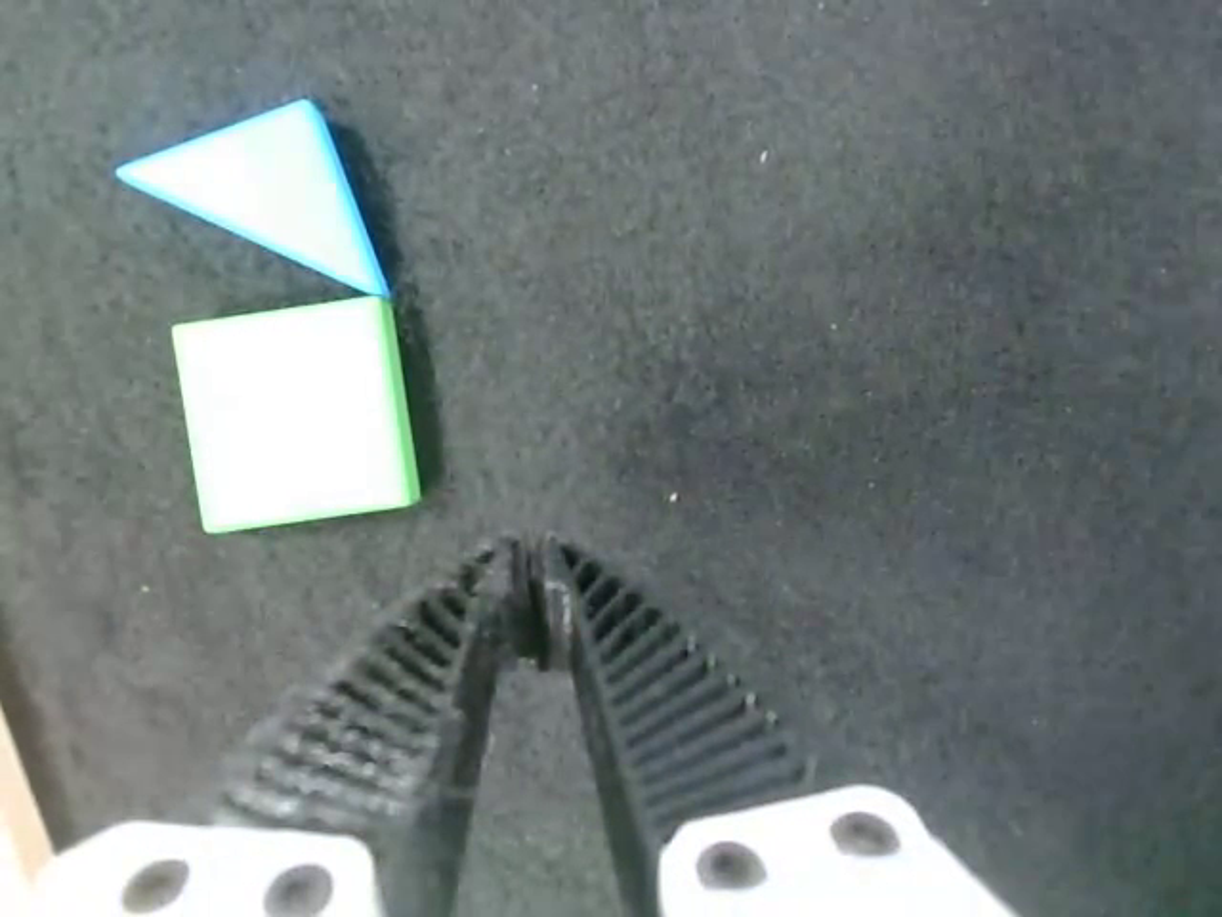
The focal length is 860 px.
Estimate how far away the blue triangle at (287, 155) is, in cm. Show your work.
Physical size ≈ 2.4 cm
Endpoints: (249, 239), (312, 102)
Apparent size = √((312 - 249)² + (239 - 102)²) = 151 px
Depth = focal length × physical size / apparent size = 860 × 2.4 / 151 = 13.7 cm
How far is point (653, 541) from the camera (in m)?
0.150
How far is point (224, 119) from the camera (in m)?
0.150
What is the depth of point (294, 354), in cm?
14.3
